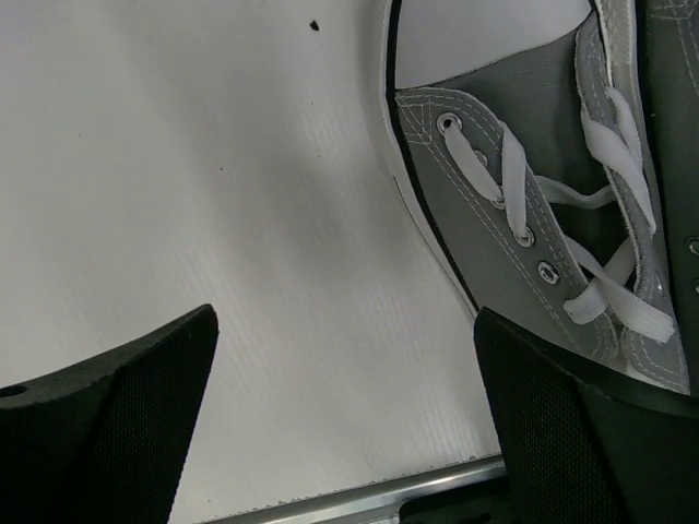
| grey shoe pixel | (546, 218) |
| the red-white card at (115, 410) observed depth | no red-white card in view |
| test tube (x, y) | not in the image |
